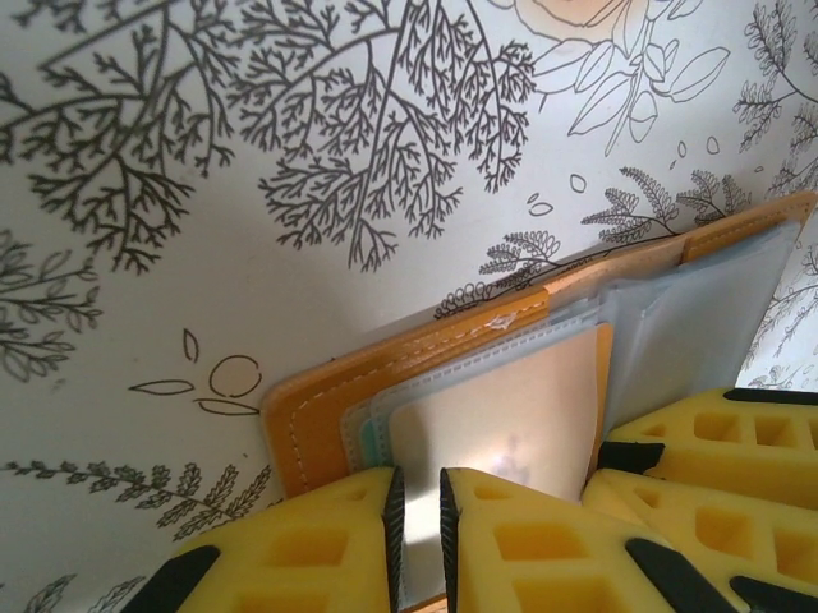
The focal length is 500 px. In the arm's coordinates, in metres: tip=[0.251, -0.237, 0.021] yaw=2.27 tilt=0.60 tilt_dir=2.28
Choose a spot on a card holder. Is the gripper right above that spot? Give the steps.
Card holder: pixel (304, 408)
Going straight down, the gripper lands at: (414, 480)
Offset right in the image ~ -0.018 m
Offset up in the image ~ 0.024 m
Image right, in the arm's axes = (cos(yaw), sin(yaw)) = (cos(2.27), sin(2.27)) = (-0.644, 0.765)
Image up, in the arm's axes = (-sin(yaw), cos(yaw)) = (-0.765, -0.644)
Move = offset right * image right + offset up * image up = -0.018 * (-0.644, 0.765) + 0.024 * (-0.765, -0.644) = (-0.007, -0.029) m
Target = tip + move = (0.251, -0.237) + (-0.007, -0.029) = (0.244, -0.266) m
Length of the move = sqrt((-0.007)**2 + (-0.029)**2) = 0.030 m
Lined up (within 0.02 m)? 0.030 >= 0.02, so no
